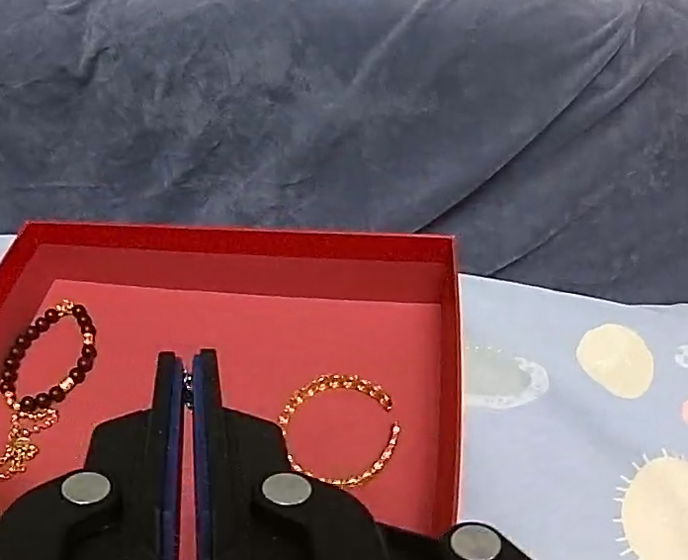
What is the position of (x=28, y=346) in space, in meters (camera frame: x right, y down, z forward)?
(-0.176, 0.042, 0.311)

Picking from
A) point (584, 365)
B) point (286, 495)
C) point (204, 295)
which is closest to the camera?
point (286, 495)

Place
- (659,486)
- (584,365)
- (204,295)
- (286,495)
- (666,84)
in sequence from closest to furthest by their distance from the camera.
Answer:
(286,495)
(659,486)
(584,365)
(204,295)
(666,84)

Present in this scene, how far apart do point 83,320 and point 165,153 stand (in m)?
0.502

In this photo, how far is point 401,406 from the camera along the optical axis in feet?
0.952

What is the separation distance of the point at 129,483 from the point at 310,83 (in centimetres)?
66.4

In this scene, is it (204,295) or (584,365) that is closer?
(584,365)

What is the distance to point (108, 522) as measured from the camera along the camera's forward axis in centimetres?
7.5

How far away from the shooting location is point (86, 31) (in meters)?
0.693

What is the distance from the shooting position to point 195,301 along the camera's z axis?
1.096ft

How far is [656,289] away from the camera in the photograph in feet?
2.449

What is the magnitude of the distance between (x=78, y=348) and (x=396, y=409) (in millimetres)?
174

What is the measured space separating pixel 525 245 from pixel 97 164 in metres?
0.596

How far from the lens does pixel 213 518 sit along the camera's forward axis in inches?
3.12

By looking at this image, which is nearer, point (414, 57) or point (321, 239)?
point (321, 239)

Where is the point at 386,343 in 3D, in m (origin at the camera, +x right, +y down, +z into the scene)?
(0.022, 0.033, 0.314)

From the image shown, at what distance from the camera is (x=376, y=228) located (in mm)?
772

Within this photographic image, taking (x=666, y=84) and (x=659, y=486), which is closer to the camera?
(x=659, y=486)

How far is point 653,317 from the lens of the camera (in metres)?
0.324

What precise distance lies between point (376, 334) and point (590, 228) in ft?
1.688

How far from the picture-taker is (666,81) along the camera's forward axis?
63.6 cm

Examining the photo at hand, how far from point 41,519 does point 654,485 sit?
0.280 meters

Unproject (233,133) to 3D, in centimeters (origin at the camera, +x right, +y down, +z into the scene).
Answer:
(-13.6, -18.4, 74.1)
